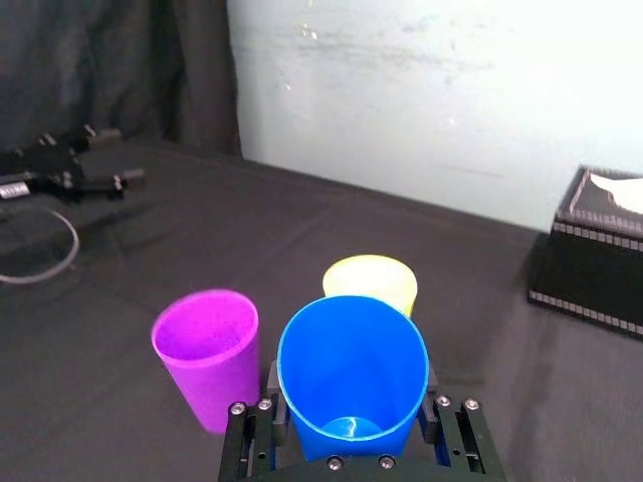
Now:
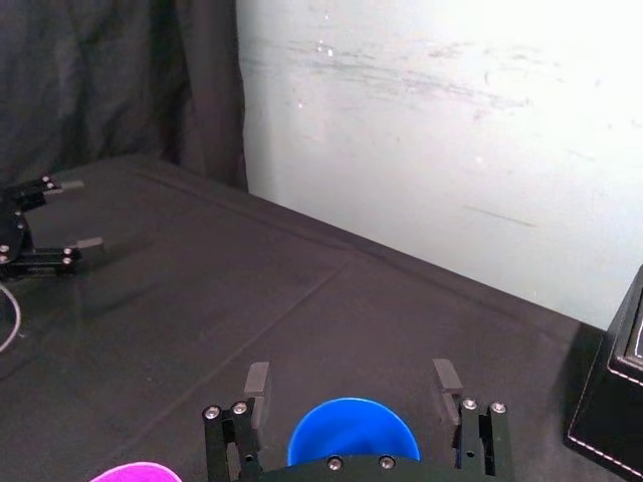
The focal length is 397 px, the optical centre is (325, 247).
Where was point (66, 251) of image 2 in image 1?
[117, 179]
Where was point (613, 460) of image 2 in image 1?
[562, 302]
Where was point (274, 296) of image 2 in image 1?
[285, 228]
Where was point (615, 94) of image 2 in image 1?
[560, 52]
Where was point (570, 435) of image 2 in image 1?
[532, 292]
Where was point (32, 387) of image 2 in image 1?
[91, 298]
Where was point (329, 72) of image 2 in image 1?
[313, 53]
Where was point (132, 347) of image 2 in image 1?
[169, 268]
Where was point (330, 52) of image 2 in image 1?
[313, 35]
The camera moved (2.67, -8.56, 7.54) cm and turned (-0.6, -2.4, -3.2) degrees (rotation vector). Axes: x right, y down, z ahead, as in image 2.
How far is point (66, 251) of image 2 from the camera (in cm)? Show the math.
Same point in image 1: (117, 179)
Lens distortion: small
Corrected for the turn = (117, 179) rotated by (0.6, 2.4, 3.2) degrees = (141, 165)
Disparity in y = 165 - 251 = -86 px
Pixels from centre = 165 - 247 = -82 px
Depth = (focal length · move down - pixels from centre · move ahead) / disparity = (397 · (-8.56) - (-82) · 7.54) / (-86) = (-3398.32 - (-618.28)) / (-86) = -2780.04 / (-86) = 32.3 cm
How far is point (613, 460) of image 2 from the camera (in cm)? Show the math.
Same point in image 1: (562, 302)
Lens distortion: small
Corrected for the turn = (562, 302) rotated by (0.6, 2.4, 3.2) degrees = (581, 313)
Disparity in y = 313 - 460 = -147 px
Pixels from centre = 313 - 247 = 66 px
Depth = (focal length · move down - pixels from centre · move ahead) / disparity = (397 · (-8.56) - 66 · 7.54) / (-147) = (-3398.32 - 497.64) / (-147) = -3895.96 / (-147) = 26.5 cm
